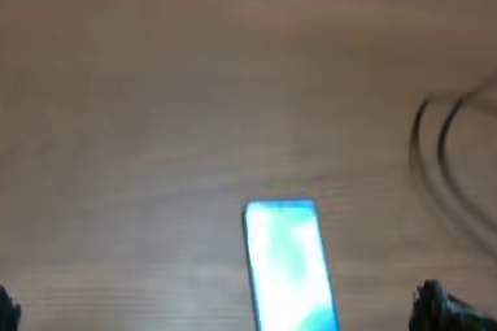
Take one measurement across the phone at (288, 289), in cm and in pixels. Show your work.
Real span ≈ 7.4 cm
Opposite edges: (253, 295), (329, 283)
Span in pixels = √((329 - 253)² + (295 - 283)²) = 77 px
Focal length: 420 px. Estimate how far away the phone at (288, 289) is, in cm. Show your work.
Distance = focal length · real span / span in pixels = 420 · 7.4 / 77 = 40.4 cm
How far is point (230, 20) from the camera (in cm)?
51.6
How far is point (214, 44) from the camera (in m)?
0.495
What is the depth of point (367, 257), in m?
0.426
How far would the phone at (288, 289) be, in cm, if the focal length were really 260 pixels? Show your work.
Distance = focal length · real span / span in pixels = 260 · 7.4 / 77 = 25.0 cm
